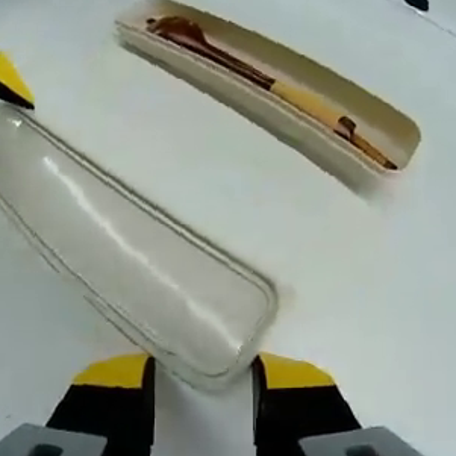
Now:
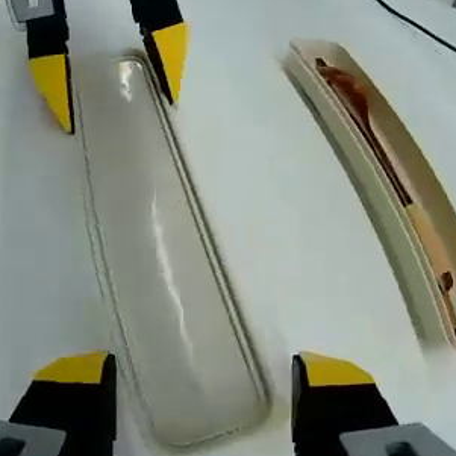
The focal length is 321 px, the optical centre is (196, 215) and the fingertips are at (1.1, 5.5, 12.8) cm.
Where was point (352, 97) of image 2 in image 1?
[188, 33]
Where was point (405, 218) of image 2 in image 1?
[272, 98]
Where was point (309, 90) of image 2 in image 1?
[147, 49]
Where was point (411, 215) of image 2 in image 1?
[278, 92]
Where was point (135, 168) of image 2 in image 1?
[51, 186]
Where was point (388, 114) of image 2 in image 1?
[226, 27]
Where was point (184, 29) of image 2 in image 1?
[2, 55]
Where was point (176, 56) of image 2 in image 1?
[13, 76]
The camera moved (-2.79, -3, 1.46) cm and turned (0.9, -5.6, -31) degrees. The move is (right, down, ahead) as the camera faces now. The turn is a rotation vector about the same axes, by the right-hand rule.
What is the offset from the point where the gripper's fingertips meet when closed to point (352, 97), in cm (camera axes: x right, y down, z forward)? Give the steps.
Match in image 1: (188, 33)
Lens distortion: too large to triangulate
Depth by eye: about 19.8 cm
Right of the camera: about 11.1 cm
Down from the camera: about -8.4 cm
Offset = (right, down, depth) - fingertips = (11.1, -8.4, 19.8) - (1.1, 5.5, 12.8) = (10.0, -13.9, 7.0) cm
Between the fingers? no
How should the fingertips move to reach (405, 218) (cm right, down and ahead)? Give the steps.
Match in image 1: (272, 98)
Lens distortion: too large to triangulate
Depth by eye: about 14.7 cm
Right of the camera: about 11.3 cm
Down from the camera: about 0.2 cm
Offset = (right, down, depth) - fingertips = (11.3, 0.2, 14.7) - (1.1, 5.5, 12.8) = (10.2, -5.3, 1.9) cm
Between the fingers? no
